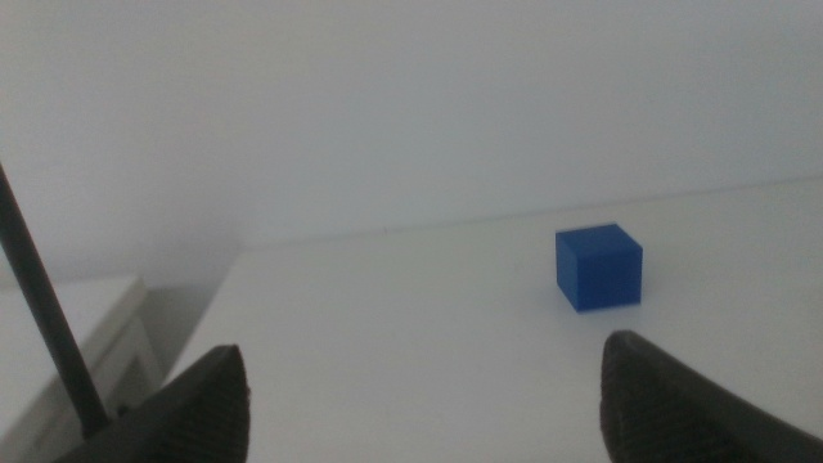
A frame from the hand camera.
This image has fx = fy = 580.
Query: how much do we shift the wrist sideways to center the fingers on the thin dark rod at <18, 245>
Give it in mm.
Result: left 247 mm
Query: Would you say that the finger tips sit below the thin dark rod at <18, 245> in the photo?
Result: yes
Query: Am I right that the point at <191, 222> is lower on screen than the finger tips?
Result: no
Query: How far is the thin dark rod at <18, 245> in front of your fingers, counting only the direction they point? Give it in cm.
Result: 23.6 cm
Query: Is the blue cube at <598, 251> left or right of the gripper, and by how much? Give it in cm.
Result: right 13.3 cm
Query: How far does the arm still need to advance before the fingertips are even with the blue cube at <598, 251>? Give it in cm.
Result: 29.2 cm
